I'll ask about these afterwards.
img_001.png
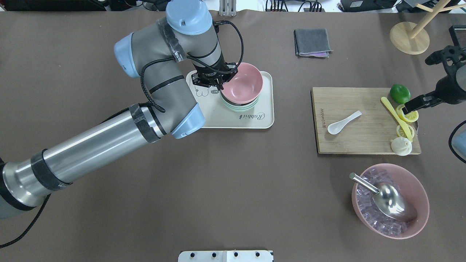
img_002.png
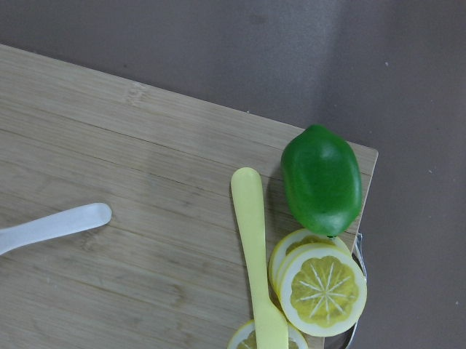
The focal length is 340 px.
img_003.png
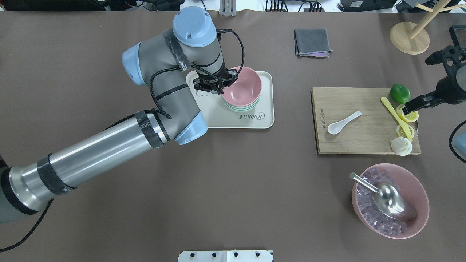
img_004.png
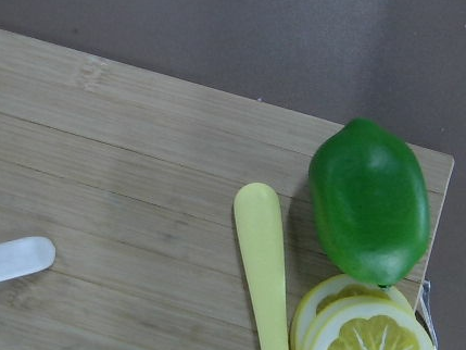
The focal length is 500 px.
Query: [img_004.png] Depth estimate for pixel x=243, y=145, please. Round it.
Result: 25 cm
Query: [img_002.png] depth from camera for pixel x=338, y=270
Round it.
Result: 23 cm
